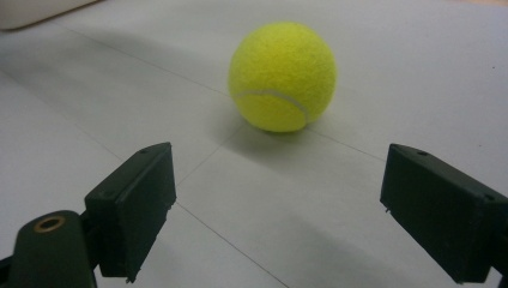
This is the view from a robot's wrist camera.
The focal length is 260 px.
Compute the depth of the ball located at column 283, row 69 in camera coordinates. ~13.5 cm
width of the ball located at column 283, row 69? ~6.2 cm
